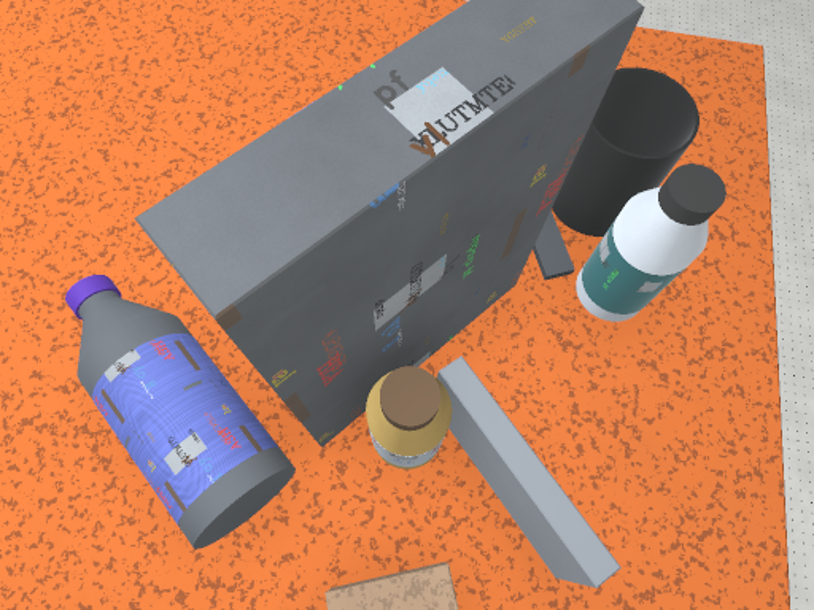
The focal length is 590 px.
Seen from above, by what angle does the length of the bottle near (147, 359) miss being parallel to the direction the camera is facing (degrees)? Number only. 43
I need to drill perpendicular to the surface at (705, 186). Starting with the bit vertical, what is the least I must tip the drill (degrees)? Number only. 0
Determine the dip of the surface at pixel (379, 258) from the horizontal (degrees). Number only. 90
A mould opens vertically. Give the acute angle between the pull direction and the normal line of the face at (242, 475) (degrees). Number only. 21
